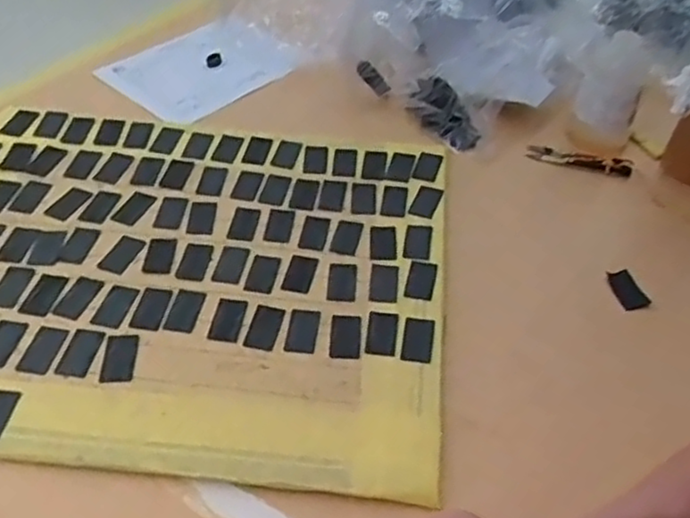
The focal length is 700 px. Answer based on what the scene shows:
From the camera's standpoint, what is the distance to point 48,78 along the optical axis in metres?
0.804

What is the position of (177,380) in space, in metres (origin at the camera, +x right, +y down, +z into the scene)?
(-0.122, 0.089, 0.510)

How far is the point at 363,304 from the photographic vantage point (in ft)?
1.840

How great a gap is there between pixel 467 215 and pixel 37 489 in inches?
15.80

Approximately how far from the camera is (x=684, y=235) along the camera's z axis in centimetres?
62.1

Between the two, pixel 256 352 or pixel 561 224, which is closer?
pixel 256 352

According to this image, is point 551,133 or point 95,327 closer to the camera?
point 95,327

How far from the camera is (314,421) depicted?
48.3 cm

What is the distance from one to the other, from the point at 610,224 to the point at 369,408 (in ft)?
0.938

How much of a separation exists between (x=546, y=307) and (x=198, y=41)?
0.538 metres

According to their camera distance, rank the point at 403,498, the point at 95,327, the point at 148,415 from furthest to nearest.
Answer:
1. the point at 95,327
2. the point at 148,415
3. the point at 403,498

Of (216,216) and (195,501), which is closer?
(195,501)

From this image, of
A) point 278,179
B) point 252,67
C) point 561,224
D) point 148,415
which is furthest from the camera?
point 252,67

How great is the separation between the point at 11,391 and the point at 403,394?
0.279 metres

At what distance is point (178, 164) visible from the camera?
691 mm

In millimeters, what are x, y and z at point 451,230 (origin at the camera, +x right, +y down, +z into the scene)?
(94, -25, 619)

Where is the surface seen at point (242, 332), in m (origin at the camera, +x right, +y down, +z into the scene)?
(-0.079, 0.057, 0.539)

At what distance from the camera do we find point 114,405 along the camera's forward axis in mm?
494

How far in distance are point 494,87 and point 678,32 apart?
0.200 meters

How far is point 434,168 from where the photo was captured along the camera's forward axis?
0.693 metres

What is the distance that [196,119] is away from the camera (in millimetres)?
768

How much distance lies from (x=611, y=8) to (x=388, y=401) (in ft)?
1.845

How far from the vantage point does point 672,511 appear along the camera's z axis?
357 mm
